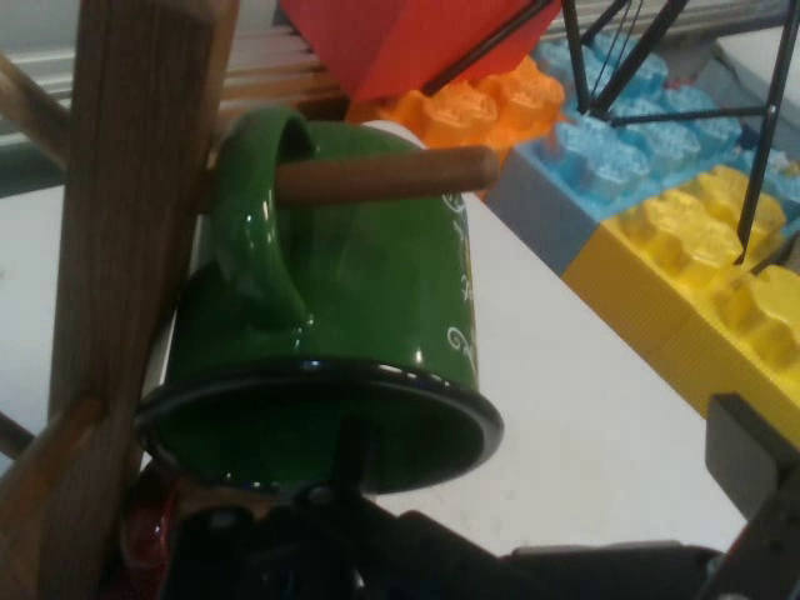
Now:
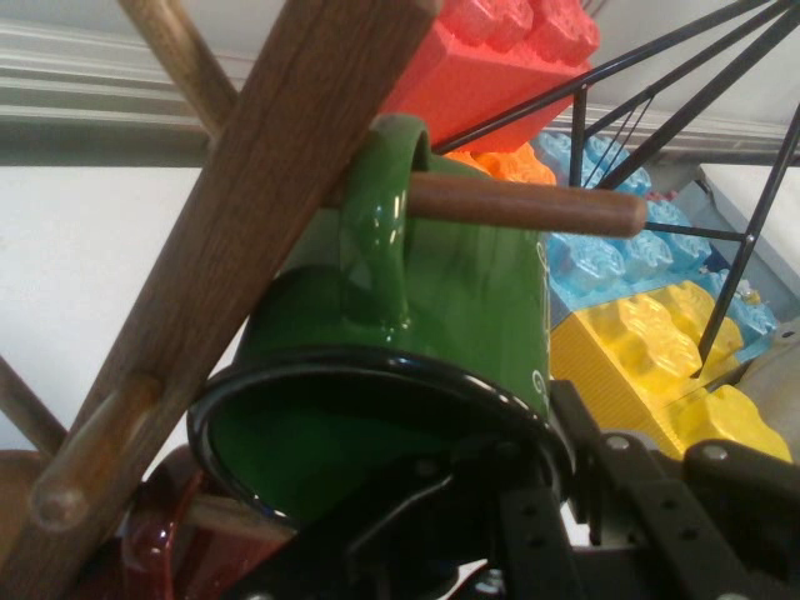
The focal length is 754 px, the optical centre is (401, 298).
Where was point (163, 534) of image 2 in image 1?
[157, 529]
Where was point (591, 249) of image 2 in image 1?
[610, 154]
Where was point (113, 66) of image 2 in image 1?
hidden
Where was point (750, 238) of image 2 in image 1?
[772, 109]
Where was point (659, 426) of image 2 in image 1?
[706, 321]
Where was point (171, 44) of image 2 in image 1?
[0, 95]
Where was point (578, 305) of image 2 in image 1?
[604, 214]
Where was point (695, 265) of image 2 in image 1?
[727, 147]
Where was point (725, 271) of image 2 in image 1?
[755, 148]
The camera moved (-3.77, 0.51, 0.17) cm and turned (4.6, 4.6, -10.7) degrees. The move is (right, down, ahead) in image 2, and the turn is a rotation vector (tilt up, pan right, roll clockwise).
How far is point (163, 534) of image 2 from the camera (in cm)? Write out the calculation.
In image 1: (157, 529)
Lens distortion: small
With the camera's turn undone = (157, 529) rotated by (-4.6, -4.6, 10.7) degrees = (34, 547)
Parallax in x = 34 − 163 = -129 px
Pixels from centre = 34 − 401 = -367 px
Depth = (focal length × move right − pixels from centre × move ahead) ÷ parallax = (754 × (-3.77) − (-367) × 0.17) ÷ (-129) = (-2842.58 − (-62.39)) ÷ (-129) = -2780.19 ÷ (-129) = 21.6 cm
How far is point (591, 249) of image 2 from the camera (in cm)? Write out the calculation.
In image 1: (610, 154)
Lens distortion: small
With the camera's turn undone = (610, 154) rotated by (-4.6, -4.6, 10.7) degrees = (561, 252)
Parallax in x = 561 − 591 = -30 px
Pixels from centre = 561 − 401 = 160 px
Depth = (focal length × move right − pixels from centre × move ahead) ÷ parallax = (754 × (-3.77) − 160 × 0.17) ÷ (-30) = (-2842.58 − 27.2) ÷ (-30) = -2869.78 ÷ (-30) = 95.7 cm
